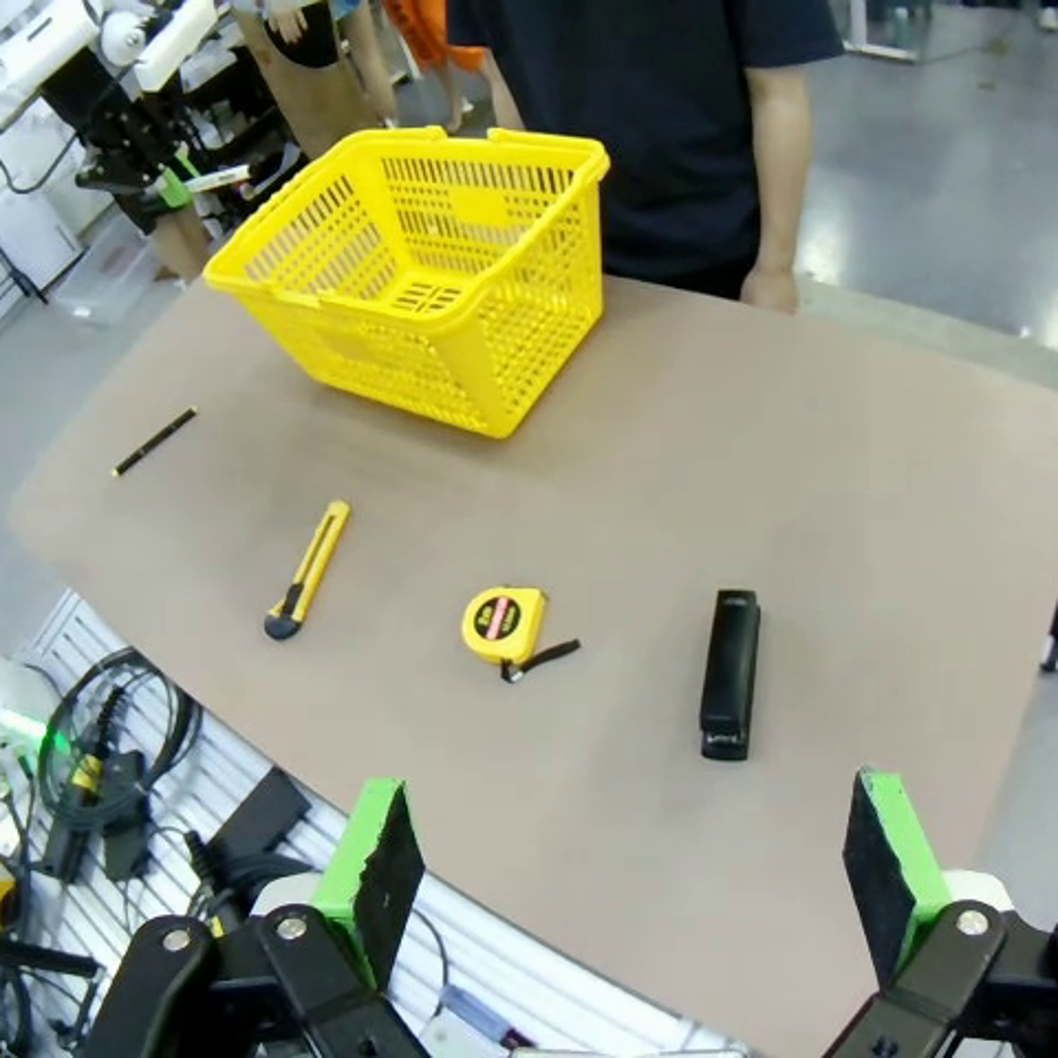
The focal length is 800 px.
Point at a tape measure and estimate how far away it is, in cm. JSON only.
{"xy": [503, 618], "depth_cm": 61.5}
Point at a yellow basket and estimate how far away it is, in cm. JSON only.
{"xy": [426, 274], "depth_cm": 89.0}
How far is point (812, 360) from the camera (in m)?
0.720
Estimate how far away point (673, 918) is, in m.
0.491
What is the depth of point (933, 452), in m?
0.643
